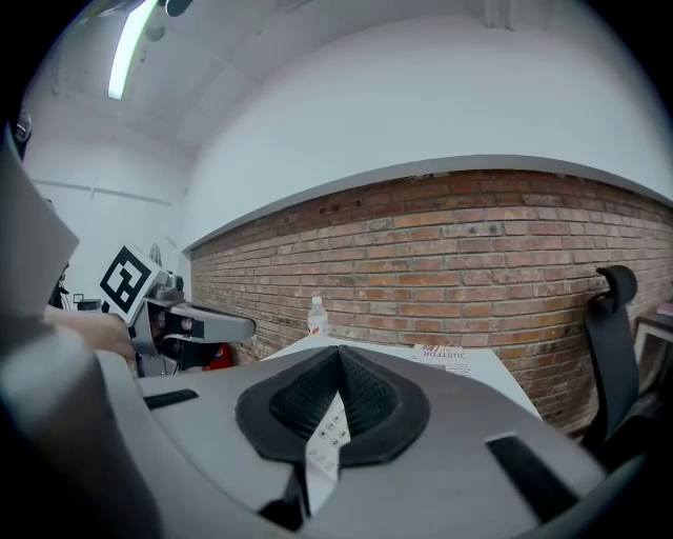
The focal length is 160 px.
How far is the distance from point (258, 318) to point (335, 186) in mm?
956

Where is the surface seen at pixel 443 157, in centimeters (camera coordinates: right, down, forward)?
(34.7, -36.8, 40.6)

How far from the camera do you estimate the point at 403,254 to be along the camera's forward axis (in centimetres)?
60.3

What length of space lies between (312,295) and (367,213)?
475 mm

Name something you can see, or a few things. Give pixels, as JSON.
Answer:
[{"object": "keypad", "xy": [328, 430]}]

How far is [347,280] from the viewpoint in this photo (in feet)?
2.329

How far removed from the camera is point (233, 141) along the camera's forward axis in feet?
3.516

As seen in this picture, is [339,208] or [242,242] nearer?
[339,208]

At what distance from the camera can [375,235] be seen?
0.655 metres

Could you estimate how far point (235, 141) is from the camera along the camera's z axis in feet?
3.473

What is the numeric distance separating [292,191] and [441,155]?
0.619 meters

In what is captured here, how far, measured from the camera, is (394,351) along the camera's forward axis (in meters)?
0.564

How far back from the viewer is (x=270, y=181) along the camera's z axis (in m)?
0.763

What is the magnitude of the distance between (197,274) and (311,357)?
2.403m

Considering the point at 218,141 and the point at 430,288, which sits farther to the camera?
the point at 218,141

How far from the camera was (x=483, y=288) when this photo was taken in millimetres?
462

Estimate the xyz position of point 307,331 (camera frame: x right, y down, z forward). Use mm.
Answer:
(-164, 334, 807)
